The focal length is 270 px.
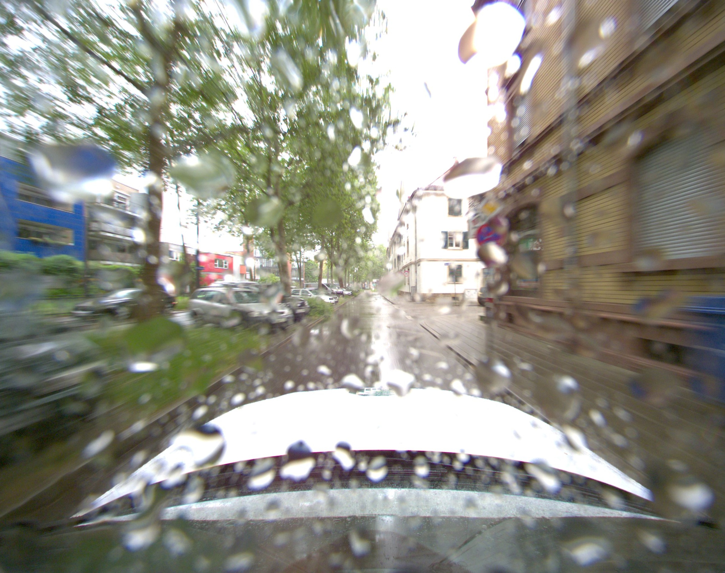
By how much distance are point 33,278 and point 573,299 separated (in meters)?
29.5

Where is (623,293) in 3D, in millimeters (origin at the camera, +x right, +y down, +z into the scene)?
(4451, 143, 4727)

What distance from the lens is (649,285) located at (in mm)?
4294

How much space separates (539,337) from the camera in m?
6.78

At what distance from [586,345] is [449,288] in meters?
19.1

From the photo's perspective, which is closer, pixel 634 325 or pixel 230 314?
pixel 634 325

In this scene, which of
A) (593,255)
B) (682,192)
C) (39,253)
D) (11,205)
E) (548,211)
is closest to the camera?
(682,192)

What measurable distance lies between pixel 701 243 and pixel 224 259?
5551 cm

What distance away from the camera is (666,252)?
165 inches

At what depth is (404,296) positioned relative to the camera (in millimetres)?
32952

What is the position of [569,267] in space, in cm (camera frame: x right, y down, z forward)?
(436, -37, 585)

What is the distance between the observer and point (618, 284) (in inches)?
189

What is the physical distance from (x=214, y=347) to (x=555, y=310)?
7.33 meters

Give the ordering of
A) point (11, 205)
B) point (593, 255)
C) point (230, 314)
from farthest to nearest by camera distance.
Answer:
1. point (11, 205)
2. point (230, 314)
3. point (593, 255)

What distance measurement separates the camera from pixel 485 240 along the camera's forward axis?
225 inches

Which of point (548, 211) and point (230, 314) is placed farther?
point (230, 314)

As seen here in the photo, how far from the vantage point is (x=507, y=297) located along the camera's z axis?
8.54m

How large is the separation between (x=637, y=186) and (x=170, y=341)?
32.2 ft

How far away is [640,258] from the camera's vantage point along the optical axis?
4574 mm

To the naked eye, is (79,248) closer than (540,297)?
No

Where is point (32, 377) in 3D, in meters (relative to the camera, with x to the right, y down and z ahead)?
(-2.75, 0.75, 2.23)

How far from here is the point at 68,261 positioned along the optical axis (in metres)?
20.2

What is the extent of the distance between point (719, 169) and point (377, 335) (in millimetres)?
7057
